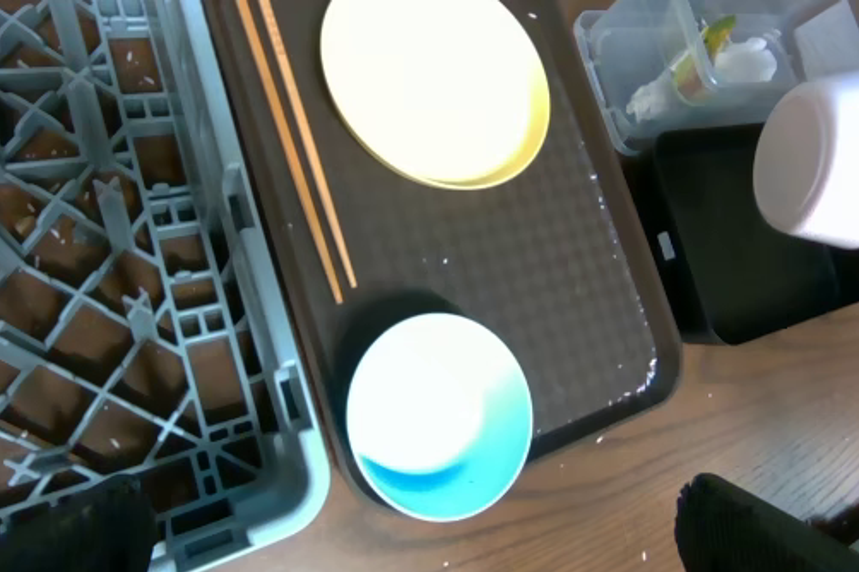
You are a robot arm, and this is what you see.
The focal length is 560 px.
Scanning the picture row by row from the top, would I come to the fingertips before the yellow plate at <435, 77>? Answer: no
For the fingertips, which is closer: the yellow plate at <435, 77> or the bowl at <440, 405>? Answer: bowl
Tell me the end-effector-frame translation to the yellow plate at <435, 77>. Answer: right by 2.1 cm, then up by 4.4 cm, then forward by 38.8 cm
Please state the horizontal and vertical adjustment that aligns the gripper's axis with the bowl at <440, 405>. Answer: right by 2.2 cm, then down by 14.7 cm
